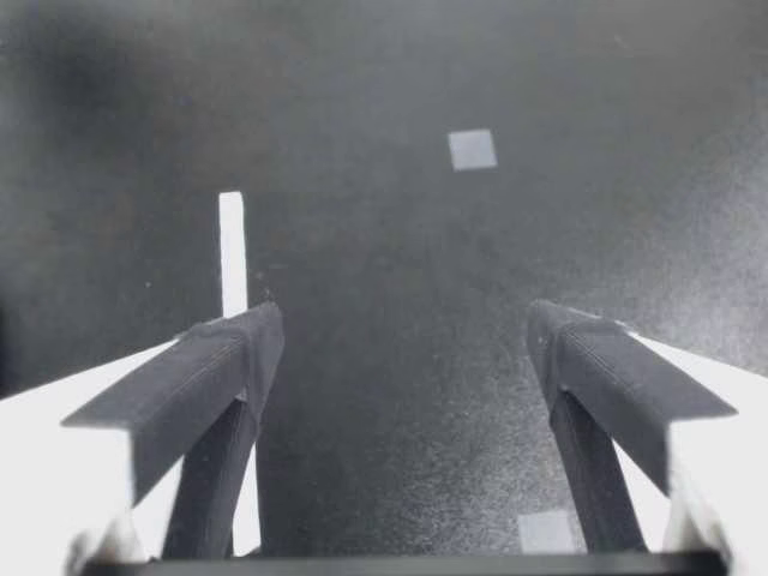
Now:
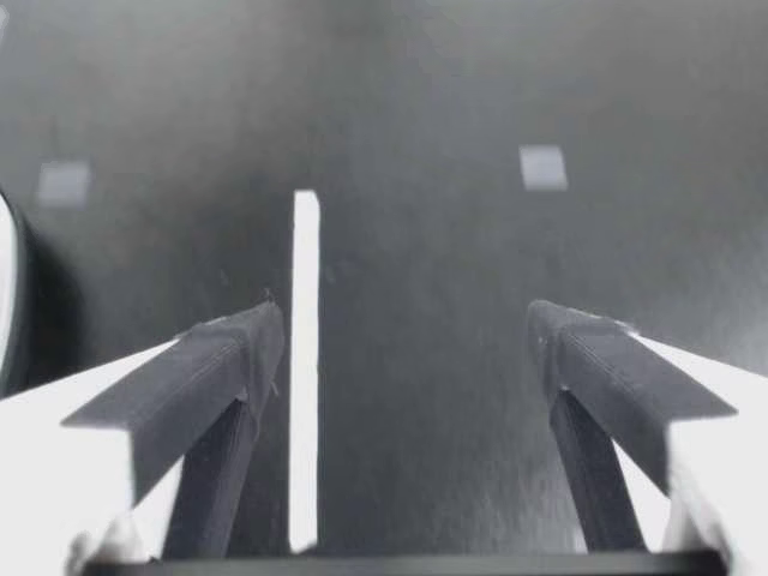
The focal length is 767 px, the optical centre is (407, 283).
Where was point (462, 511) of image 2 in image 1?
[406, 506]
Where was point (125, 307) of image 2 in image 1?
[45, 321]
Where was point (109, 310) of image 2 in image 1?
[29, 325]
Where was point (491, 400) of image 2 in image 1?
[429, 391]
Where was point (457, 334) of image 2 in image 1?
[392, 326]
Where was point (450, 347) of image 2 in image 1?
[385, 340]
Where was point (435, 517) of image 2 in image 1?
[379, 514]
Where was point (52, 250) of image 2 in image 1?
out of view
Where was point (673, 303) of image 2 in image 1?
[604, 280]
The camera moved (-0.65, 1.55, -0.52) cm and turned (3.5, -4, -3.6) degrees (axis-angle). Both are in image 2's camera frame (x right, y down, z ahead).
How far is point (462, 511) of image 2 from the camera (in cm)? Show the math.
In image 1: (406, 506)
Lens distortion: small
With the camera's turn undone = (406, 506) rotated by (-3.5, 4, 3.6) degrees = (444, 559)
Disparity in y = 559 - 511 = 48 px
Pixels from centre = 559 - 283 = 276 px
Depth = (focal length · move down - pixels from centre · move ahead) / disparity = (767 · 1.55 - 276 · (-0.52)) / 48 = (1188.85 - (-143.52)) / 48 = 1332.37 / 48 = 27.8 cm
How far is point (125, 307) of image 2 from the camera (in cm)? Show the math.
In image 1: (45, 321)
Lens distortion: small
With the camera's turn undone = (45, 321) rotated by (-3.5, 4, 3.6) degrees = (104, 346)
Disparity in y = 346 - 307 = 39 px
Pixels from centre = 346 - 283 = 63 px
Depth = (focal length · move down - pixels from centre · move ahead) / disparity = (767 · 1.55 - 63 · (-0.52)) / 39 = (1188.85 - (-32.76)) / 39 = 1221.61 / 39 = 31.3 cm
